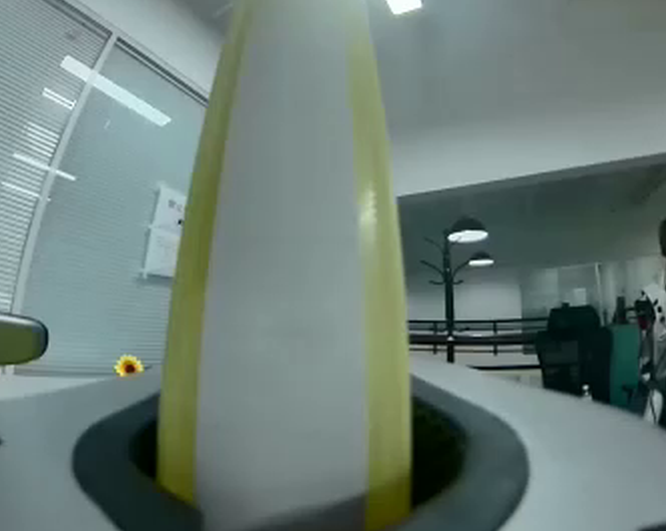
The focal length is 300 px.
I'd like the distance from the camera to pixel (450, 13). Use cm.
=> 209.4
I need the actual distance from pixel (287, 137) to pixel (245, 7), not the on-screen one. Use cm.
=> 5.9
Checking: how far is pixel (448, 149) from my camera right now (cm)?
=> 249.6
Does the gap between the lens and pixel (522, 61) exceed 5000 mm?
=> No
